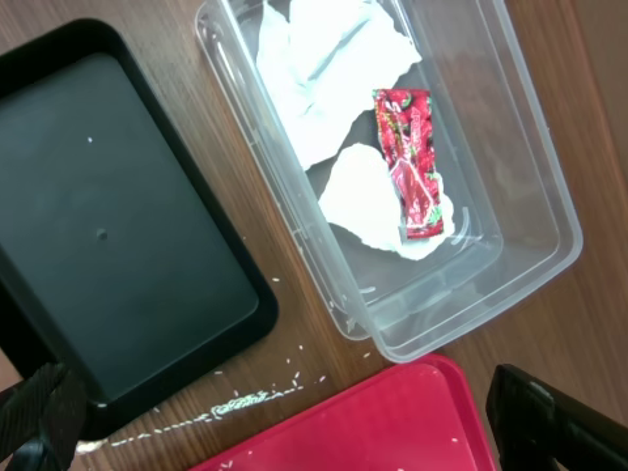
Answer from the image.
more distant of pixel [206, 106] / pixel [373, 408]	Pixel [373, 408]
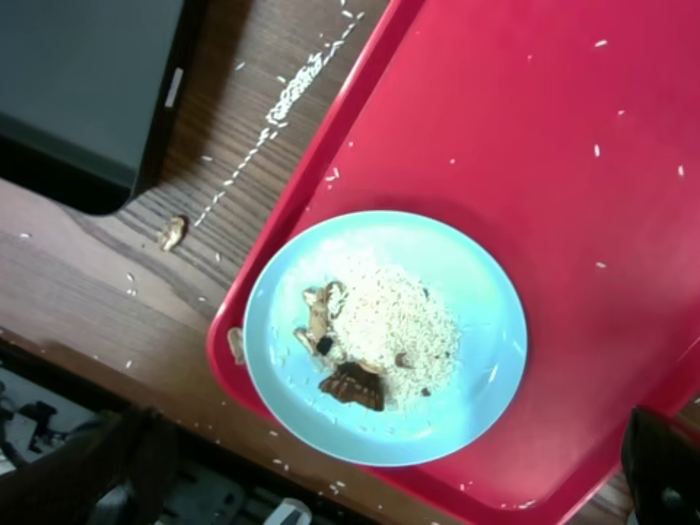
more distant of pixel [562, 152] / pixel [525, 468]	Pixel [525, 468]
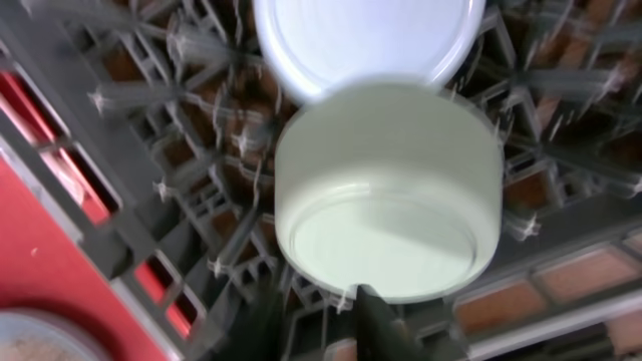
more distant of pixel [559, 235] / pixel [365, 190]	Pixel [559, 235]
